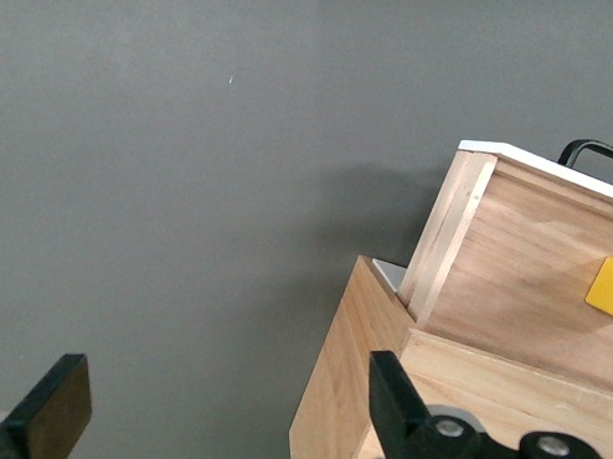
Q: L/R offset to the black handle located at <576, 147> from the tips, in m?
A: 0.278 to the right
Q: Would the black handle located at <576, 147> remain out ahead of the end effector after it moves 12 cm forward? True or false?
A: True.
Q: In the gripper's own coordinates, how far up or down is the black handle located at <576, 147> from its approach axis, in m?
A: 0.088 up
